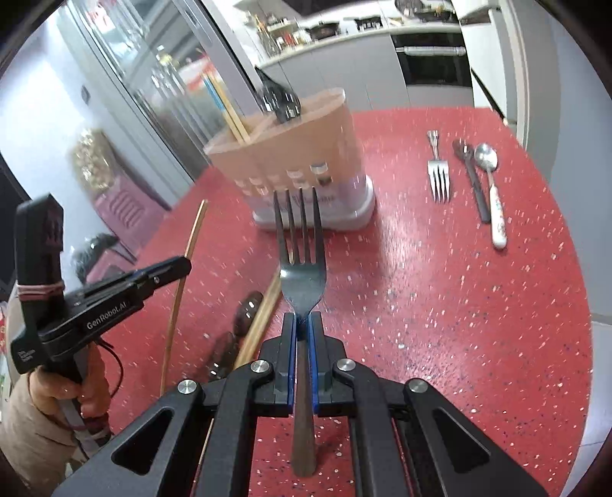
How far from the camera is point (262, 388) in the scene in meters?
0.072

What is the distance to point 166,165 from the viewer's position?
1.009 metres

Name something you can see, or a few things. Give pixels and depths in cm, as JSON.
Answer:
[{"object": "white-handled spoon", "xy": [493, 198], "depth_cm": 18.1}, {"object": "dark spoon", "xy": [472, 179], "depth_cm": 21.4}, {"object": "dark utensil", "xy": [237, 328], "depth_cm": 23.1}, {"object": "red table", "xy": [459, 306], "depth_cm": 15.6}, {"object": "metal fork", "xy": [303, 280], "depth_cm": 14.1}]

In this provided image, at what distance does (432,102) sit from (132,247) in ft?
7.812

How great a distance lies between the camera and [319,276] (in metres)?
0.140

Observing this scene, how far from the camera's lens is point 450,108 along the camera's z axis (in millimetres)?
347

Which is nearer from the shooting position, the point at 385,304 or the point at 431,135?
the point at 385,304

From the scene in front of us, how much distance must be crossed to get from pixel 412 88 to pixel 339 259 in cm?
185.5

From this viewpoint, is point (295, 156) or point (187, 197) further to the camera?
point (187, 197)

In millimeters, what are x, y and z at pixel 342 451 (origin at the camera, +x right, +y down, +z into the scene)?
(31, 138, 126)

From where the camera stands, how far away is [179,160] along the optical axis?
1.007 metres

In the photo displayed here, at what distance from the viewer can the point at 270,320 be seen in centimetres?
22.4

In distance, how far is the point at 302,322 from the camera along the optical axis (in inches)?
5.06

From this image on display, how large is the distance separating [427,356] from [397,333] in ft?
0.102

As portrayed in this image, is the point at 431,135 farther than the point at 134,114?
No

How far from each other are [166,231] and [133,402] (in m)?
0.384

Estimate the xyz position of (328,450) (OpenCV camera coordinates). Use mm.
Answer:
(21, 139, 130)

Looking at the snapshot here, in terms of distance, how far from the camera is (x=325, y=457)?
0.127 m
